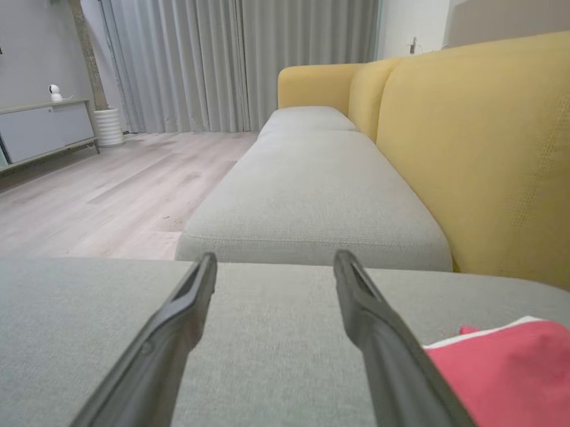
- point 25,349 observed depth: 0.26 m
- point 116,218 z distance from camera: 1.44 m
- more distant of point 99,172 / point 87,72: point 87,72
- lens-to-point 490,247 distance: 0.52 m
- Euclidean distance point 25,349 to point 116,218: 1.32 m
